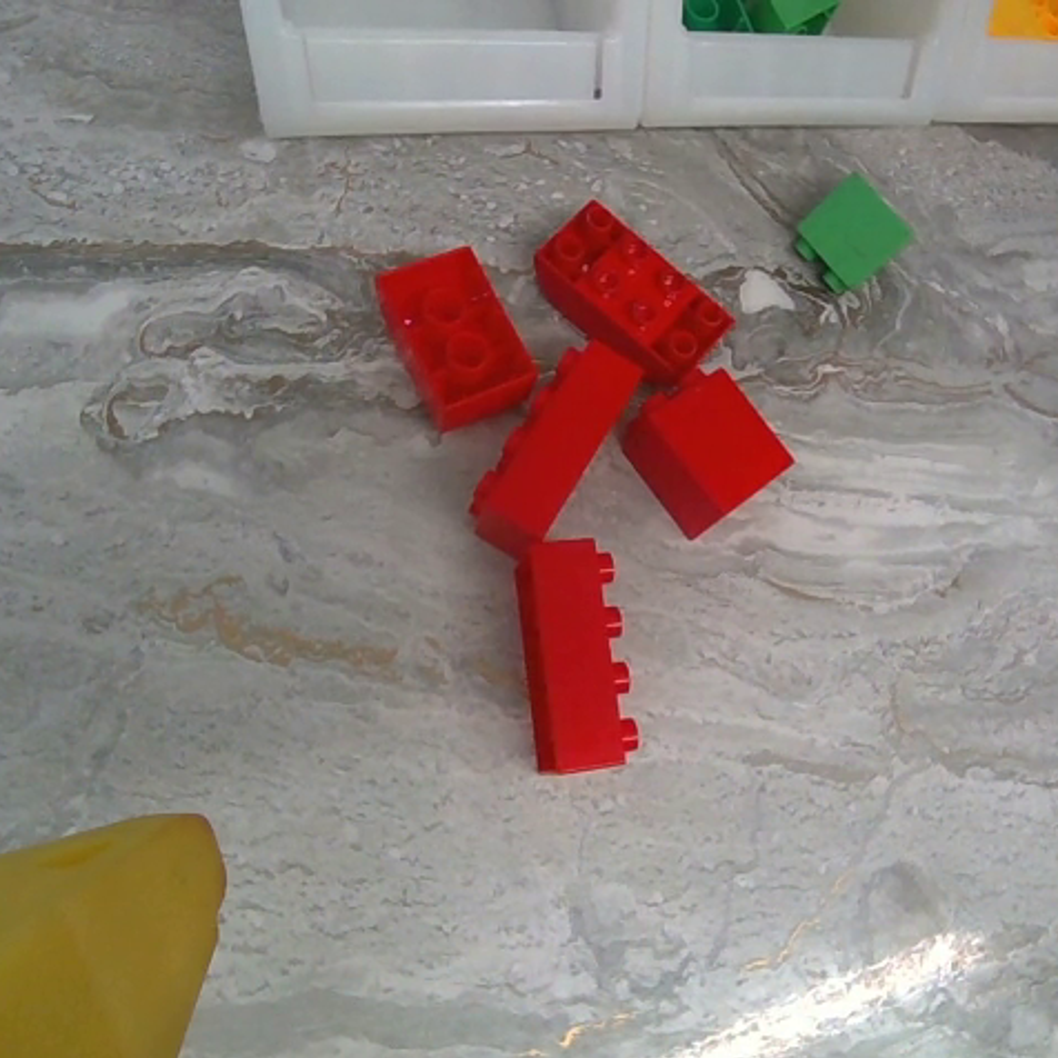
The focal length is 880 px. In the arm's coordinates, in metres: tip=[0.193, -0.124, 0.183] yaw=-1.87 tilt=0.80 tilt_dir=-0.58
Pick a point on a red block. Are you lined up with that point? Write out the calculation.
Red block: pixel (596, 267)
Going straight down, the gripper lands at: (488, 832)
Error right in the image ≈ 0.023 m
Error up in the image ≈ 0.176 m
Image right, in the arm's axes = (cos(yaw), sin(yaw)) = (cos(-1.87), sin(-1.87)) = (-0.295, -0.956)
Image up, in the arm's axes = (-sin(yaw), cos(yaw)) = (0.956, -0.295)
Move = error right · image right + error up · image up = 0.023 · (-0.295, -0.956) + 0.176 · (0.956, -0.295) = (0.161, -0.074) m
Target = tip + move = (0.193, -0.124) + (0.161, -0.074) = (0.354, -0.198) m
Distance to move = √(0.161² + (-0.074)²) = 0.177 m
Lined up (within 0.02 m)? 0.177 ≥ 0.02, so no
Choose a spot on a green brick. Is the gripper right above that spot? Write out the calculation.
Green brick: pixel (854, 234)
Going straight down, the gripper lands at: (488, 832)
Error right in the image ≈ 0.119 m
Error up in the image ≈ 0.207 m
Image right, in the arm's axes = (cos(yaw), sin(yaw)) = (cos(-1.87), sin(-1.87)) = (-0.295, -0.956)
Image up, in the arm's axes = (-sin(yaw), cos(yaw)) = (0.956, -0.295)
Move = error right · image right + error up · image up = 0.119 · (-0.295, -0.956) + 0.207 · (0.956, -0.295) = (0.163, -0.175) m
Target = tip + move = (0.193, -0.124) + (0.163, -0.175) = (0.356, -0.299) m
Distance to move = √(0.163² + (-0.175)²) = 0.239 m
Lined up (within 0.02 m)? 0.239 ≥ 0.02, so no
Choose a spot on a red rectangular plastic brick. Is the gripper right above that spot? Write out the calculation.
Red rectangular plastic brick: pixel (518, 501)
Going straight down, the gripper lands at: (488, 832)
Error right in the image ≈ 0.001 m
Error up in the image ≈ 0.089 m
Image right, in the arm's axes = (cos(yaw), sin(yaw)) = (cos(-1.87), sin(-1.87)) = (-0.295, -0.956)
Image up, in the arm's axes = (-sin(yaw), cos(yaw)) = (0.956, -0.295)
Move = error right · image right + error up · image up = 0.001 · (-0.295, -0.956) + 0.089 · (0.956, -0.295) = (0.085, -0.027) m
Target = tip + move = (0.193, -0.124) + (0.085, -0.027) = (0.278, -0.151) m
Distance to move = √(0.085² + (-0.027)²) = 0.089 m
Lined up (within 0.02 m)? 0.089 ≥ 0.02, so no
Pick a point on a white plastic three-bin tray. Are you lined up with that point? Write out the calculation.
White plastic three-bin tray: pixel (341, 65)
Going straight down, the gripper lands at: (488, 832)
Error right in the image ≈ -0.059 m
Error up in the image ≈ 0.213 m
Image right, in the arm's axes = (cos(yaw), sin(yaw)) = (cos(-1.87), sin(-1.87)) = (-0.295, -0.956)
Image up, in the arm's axes = (-sin(yaw), cos(yaw)) = (0.956, -0.295)
Move = error right · image right + error up · image up = -0.059 · (-0.295, -0.956) + 0.213 · (0.956, -0.295) = (0.221, -0.006) m
Target = tip + move = (0.193, -0.124) + (0.221, -0.006) = (0.414, -0.130) m
Distance to move = √(0.221² + (-0.006)²) = 0.221 m
Lined up (within 0.02 m)? 0.221 ≥ 0.02, so no
